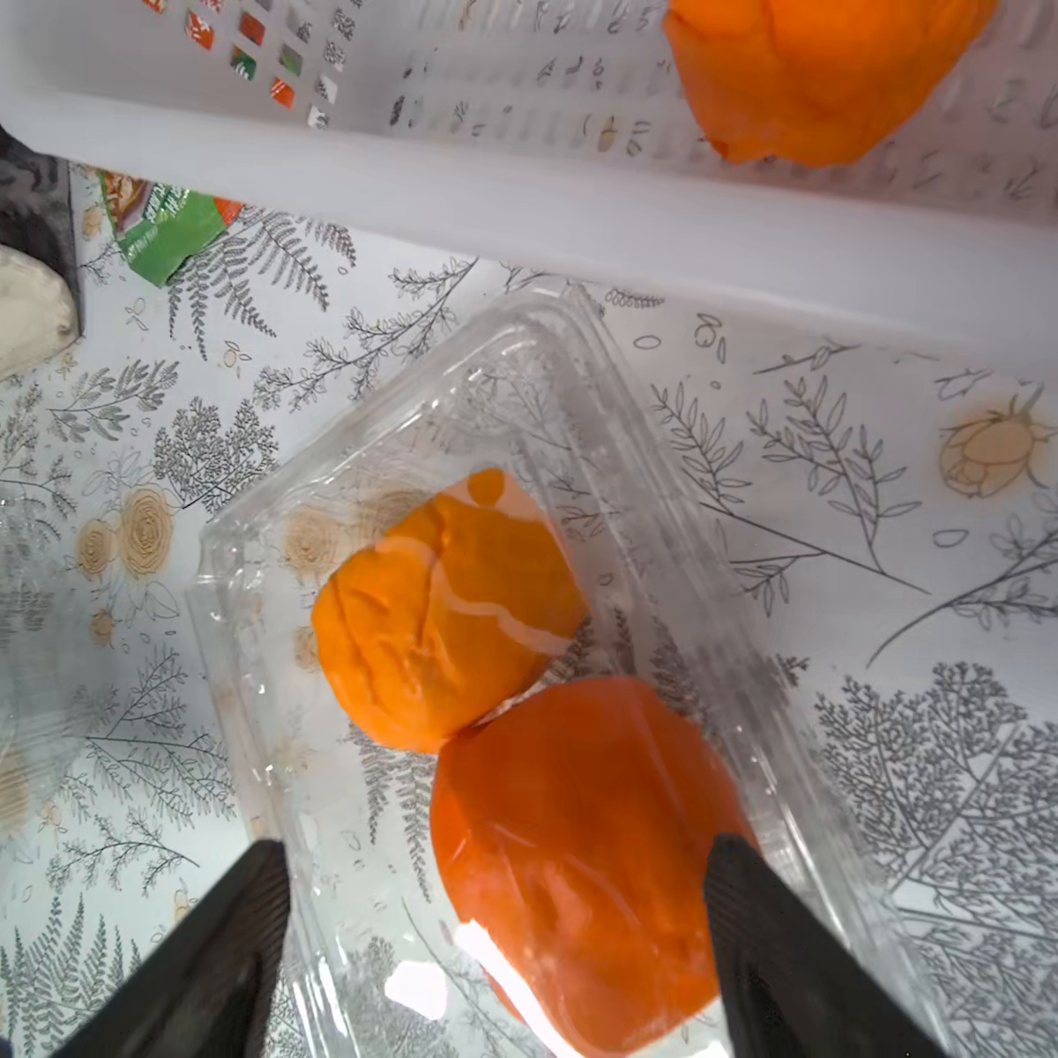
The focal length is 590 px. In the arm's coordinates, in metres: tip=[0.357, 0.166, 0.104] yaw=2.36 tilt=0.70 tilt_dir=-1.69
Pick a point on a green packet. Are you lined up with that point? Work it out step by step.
Green packet: at (166, 222)
Spot straight below the gripper: (562, 804)
Gap right in the picture ~ -0.211 m
Gap up in the picture ~ 0.194 m
Picture right, in the arm's axes = (cos(yaw), sin(yaw)) = (cos(2.36), sin(2.36)) = (-0.710, 0.704)
Picture up, in the arm's axes = (-sin(yaw), cos(yaw)) = (-0.704, -0.710)
Move = gap right * picture right + gap up * picture up = -0.211 * (-0.710, 0.704) + 0.194 * (-0.704, -0.710) = (0.013, -0.286) m
Target = tip + move = (0.357, 0.166) + (0.013, -0.286) = (0.370, -0.120) m
Distance to move = sqrt(0.013**2 + (-0.286)**2) = 0.286 m
Lined up (within 0.02 m)? 0.286 >= 0.02, so no
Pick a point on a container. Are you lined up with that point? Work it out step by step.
Container: at (512, 398)
Spot straight below the gripper: (562, 804)
Gap right in the picture ~ -0.039 m
Gap up in the picture ~ 0.099 m
Picture right, in the arm's axes = (cos(yaw), sin(yaw)) = (cos(2.36), sin(2.36)) = (-0.710, 0.704)
Picture up, in the arm's axes = (-sin(yaw), cos(yaw)) = (-0.704, -0.710)
Move = gap right * picture right + gap up * picture up = -0.039 * (-0.710, 0.704) + 0.099 * (-0.704, -0.710) = (-0.042, -0.098) m
Target = tip + move = (0.357, 0.166) + (-0.042, -0.098) = (0.315, 0.068) m
Distance to move = sqrt((-0.042)**2 + (-0.098)**2) = 0.107 m
Lined up (within 0.02 m)? 0.107 >= 0.02, so no
